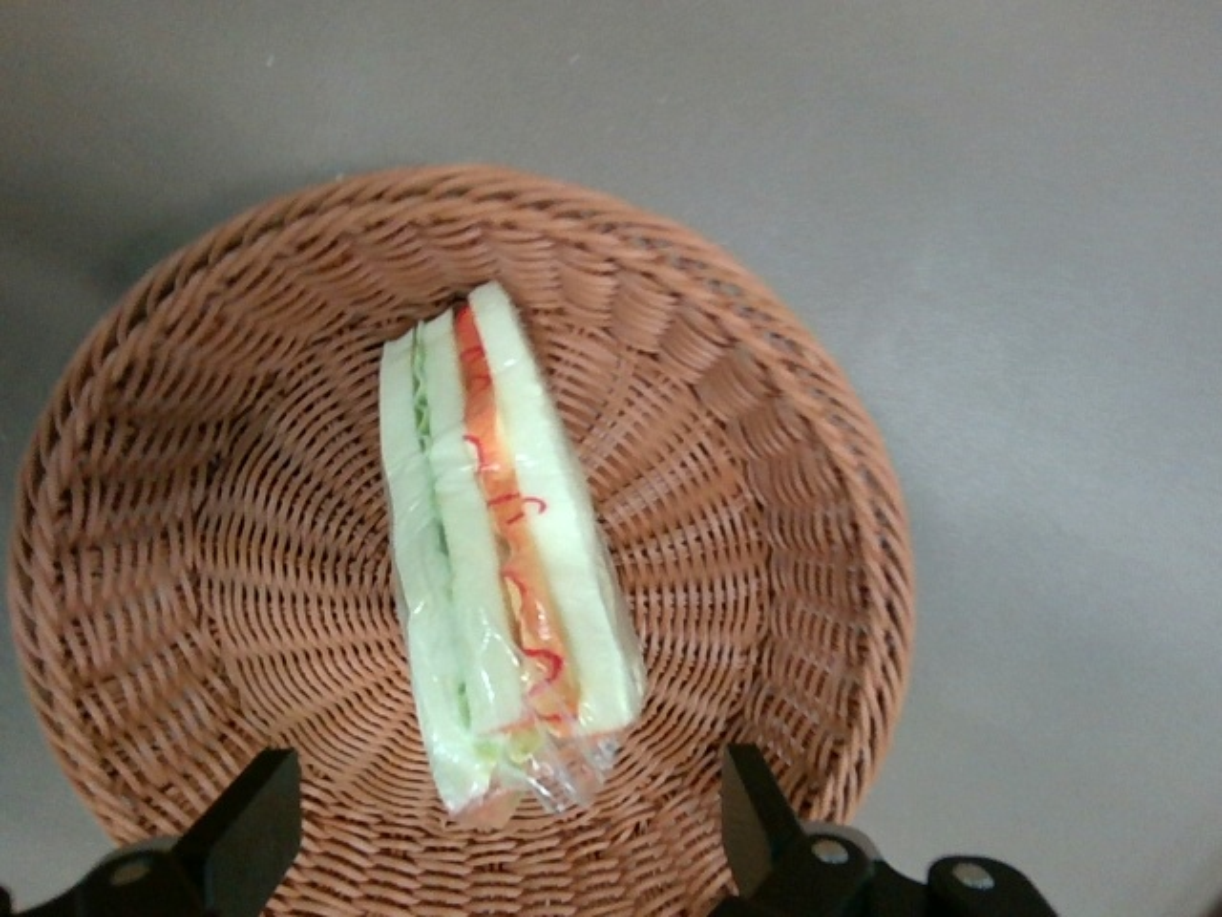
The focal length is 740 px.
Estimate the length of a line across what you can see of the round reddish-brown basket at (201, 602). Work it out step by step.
Real size ≈ 28.3 cm
Edges: (14, 540), (905, 540)
Size in pixels = 905 - 14 = 891 px
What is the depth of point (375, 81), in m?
0.26
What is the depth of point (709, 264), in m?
0.22
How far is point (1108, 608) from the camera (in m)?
0.30
